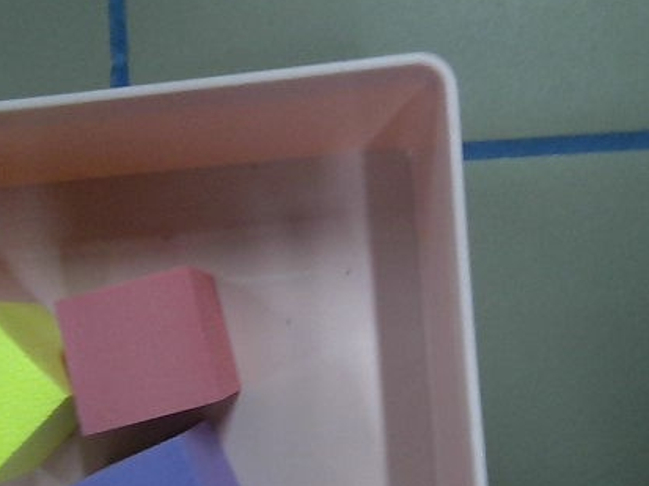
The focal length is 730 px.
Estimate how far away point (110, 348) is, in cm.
32.2
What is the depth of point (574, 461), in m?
0.36
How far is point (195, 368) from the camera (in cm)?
31.9
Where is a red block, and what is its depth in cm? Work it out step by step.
Pixel: (145, 342)
Endpoints: (129, 282), (163, 414)
Size in the image = sqrt((163 - 129)**2 + (414 - 282)**2) = 136 px
True size ~ 6.0 cm
Depth = focal length * true size / size in the image = 730 * 6.0 / 136 = 32.2 cm
